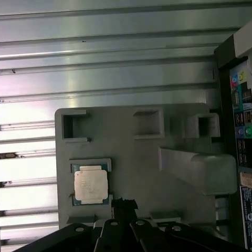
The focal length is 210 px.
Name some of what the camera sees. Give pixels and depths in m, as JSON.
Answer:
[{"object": "cpu", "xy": [90, 184], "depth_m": 0.266}]

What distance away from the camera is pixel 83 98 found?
0.959 ft

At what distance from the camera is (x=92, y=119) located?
286 millimetres

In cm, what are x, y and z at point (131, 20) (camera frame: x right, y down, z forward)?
(0.8, -15.4, 30.5)

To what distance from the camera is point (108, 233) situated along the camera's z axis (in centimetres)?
9.8

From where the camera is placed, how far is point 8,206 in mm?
275

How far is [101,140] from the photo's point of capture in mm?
285

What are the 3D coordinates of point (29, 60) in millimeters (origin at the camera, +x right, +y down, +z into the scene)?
(-139, -94, 288)

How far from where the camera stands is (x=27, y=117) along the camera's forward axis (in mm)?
283

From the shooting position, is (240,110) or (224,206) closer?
(240,110)

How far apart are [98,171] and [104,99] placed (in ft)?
0.330

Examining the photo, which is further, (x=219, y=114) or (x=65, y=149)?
(x=219, y=114)

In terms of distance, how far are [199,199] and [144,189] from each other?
0.079m

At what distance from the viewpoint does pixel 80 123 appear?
284 millimetres

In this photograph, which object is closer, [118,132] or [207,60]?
[118,132]

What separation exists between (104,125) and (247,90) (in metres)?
0.185

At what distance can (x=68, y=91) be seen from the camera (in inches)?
11.45

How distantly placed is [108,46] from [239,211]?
0.959 ft
